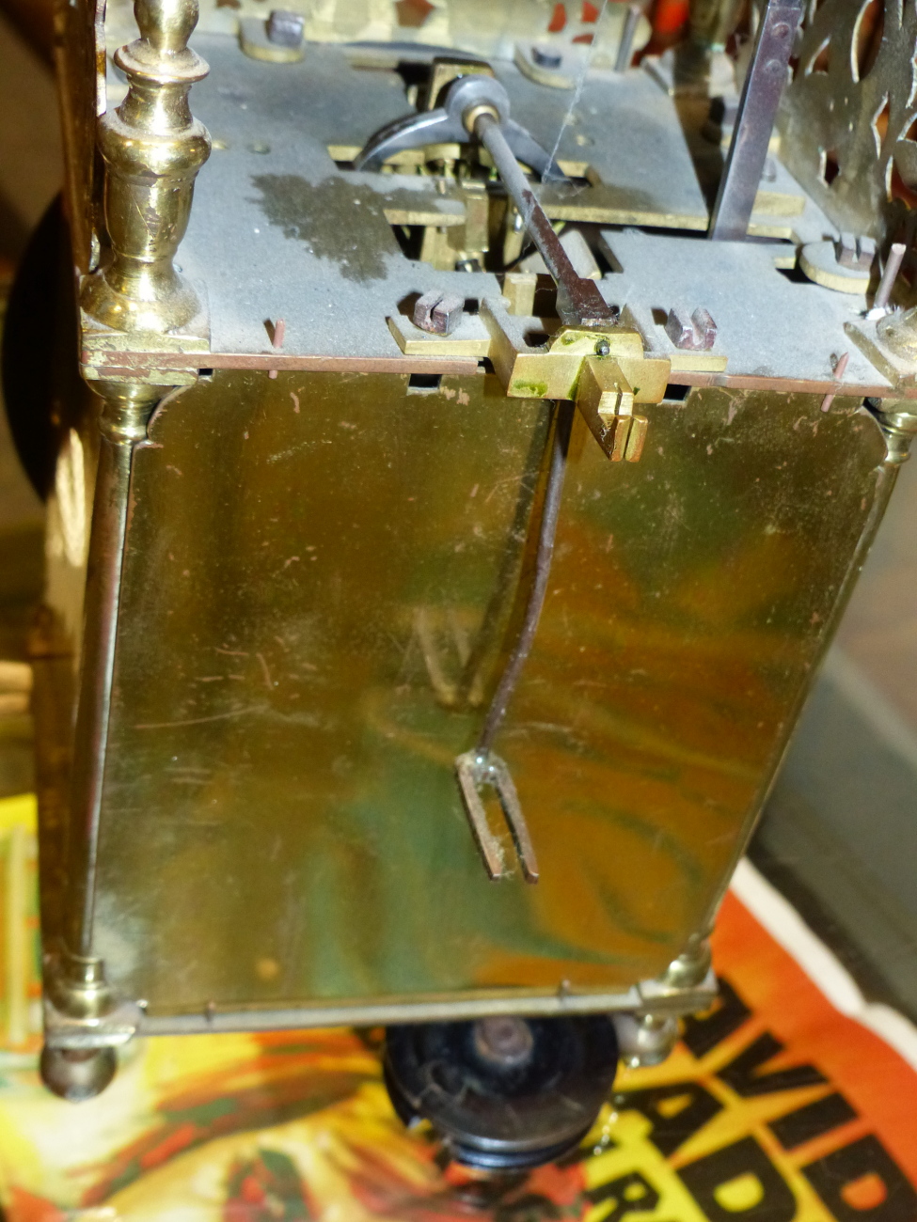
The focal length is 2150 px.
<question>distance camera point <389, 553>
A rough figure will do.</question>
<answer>15 inches.</answer>
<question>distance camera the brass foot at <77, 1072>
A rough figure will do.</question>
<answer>18 inches.</answer>
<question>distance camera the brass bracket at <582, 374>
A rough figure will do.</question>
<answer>14 inches.</answer>
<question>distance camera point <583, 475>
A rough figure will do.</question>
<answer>15 inches.</answer>
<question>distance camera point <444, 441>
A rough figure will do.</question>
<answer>15 inches.</answer>
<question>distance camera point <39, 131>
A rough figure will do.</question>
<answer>22 inches.</answer>
